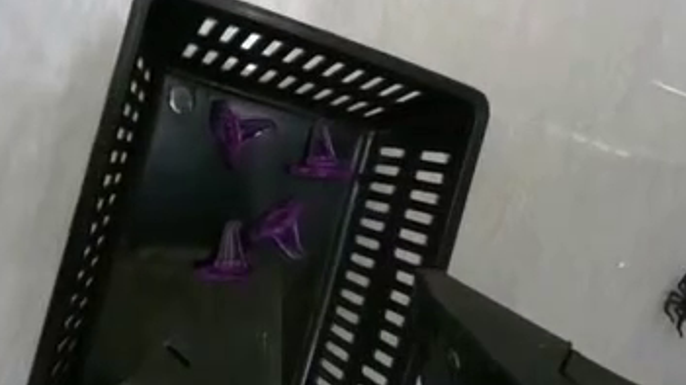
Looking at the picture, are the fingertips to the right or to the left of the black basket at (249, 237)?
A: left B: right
B: right
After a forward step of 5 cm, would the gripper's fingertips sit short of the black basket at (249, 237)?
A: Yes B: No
A: Yes
